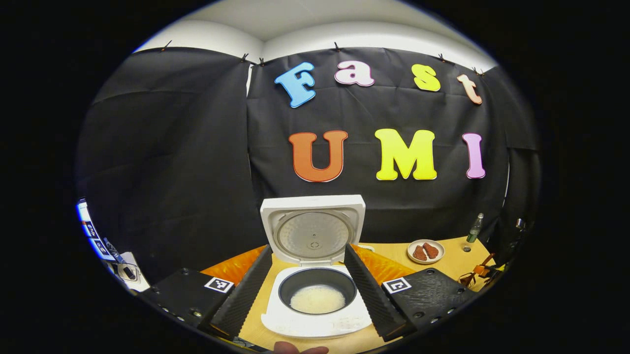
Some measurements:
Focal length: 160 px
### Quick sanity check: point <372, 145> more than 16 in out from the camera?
yes

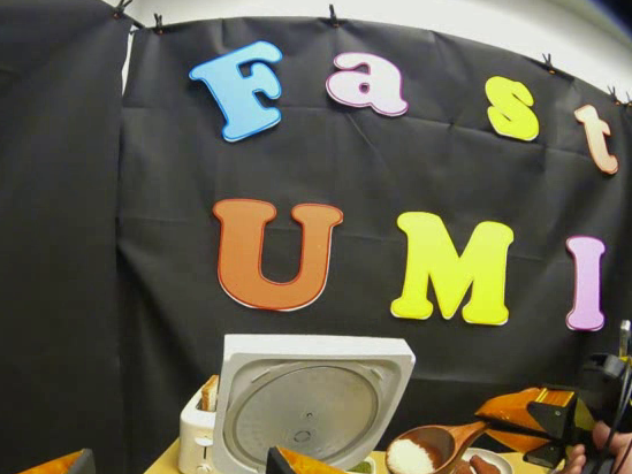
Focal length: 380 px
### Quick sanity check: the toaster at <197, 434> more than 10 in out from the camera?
yes

